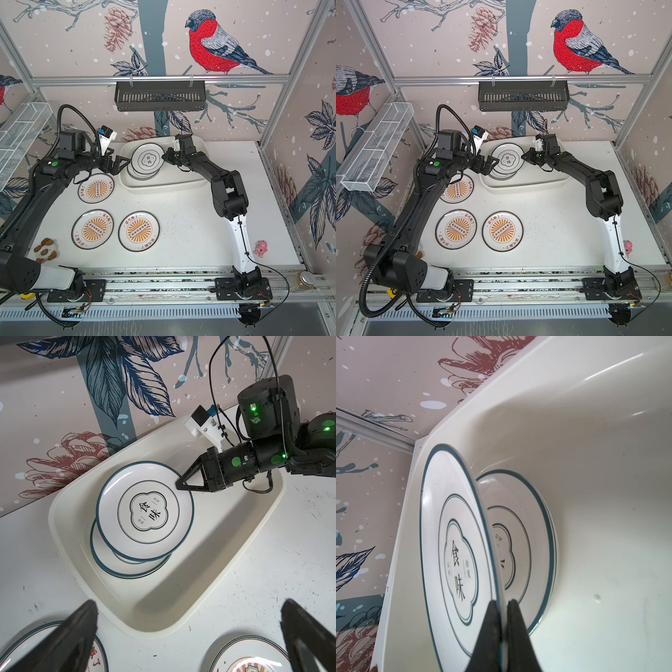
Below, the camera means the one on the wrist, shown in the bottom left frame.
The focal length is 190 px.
What's the fingertip-to-target distance if the target is the flower-mark plate at 145,510, in m? A rough figure will do.
0.29 m
